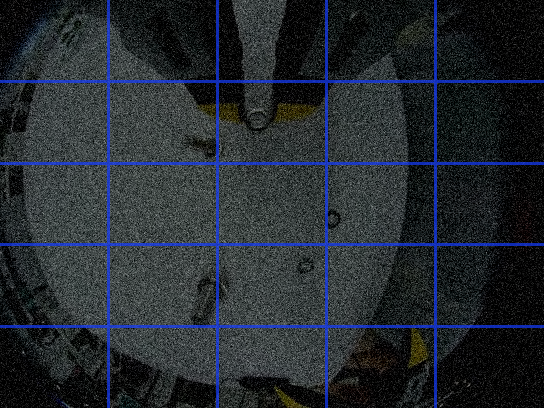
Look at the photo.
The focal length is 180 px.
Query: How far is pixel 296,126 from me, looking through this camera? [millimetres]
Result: Its depth is about 159 mm.
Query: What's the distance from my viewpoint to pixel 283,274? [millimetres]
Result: About 187 mm from the camera.
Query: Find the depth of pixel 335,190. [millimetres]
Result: Looks like 169 mm.
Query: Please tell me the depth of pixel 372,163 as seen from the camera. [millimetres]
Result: Close to 163 mm.
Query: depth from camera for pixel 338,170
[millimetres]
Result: Looks like 166 mm.
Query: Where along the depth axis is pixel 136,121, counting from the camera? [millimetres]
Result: Roughly 157 mm from the viewpoint.
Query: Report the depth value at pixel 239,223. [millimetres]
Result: About 177 mm from the camera.
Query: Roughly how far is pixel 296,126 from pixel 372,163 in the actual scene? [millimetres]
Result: 89 mm or so.
